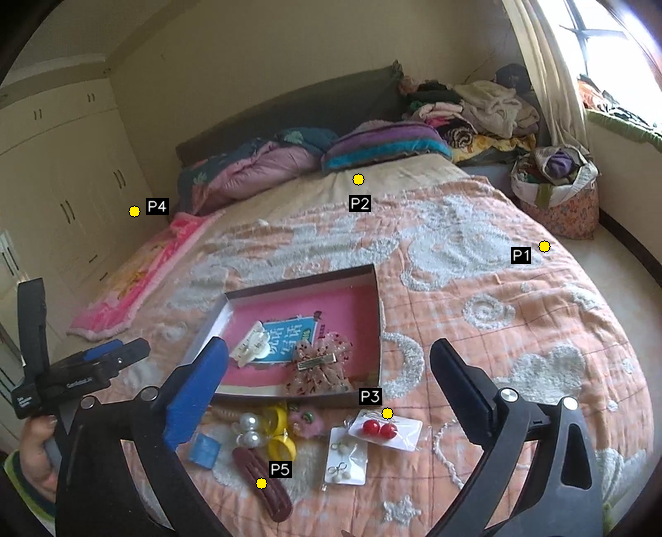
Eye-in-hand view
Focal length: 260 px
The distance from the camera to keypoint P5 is 196mm.
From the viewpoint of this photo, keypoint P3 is 237mm away.
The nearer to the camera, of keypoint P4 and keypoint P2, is keypoint P2.
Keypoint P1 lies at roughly 338mm from the camera.
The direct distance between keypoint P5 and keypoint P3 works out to 160mm.
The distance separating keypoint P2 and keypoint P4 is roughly 2567mm.
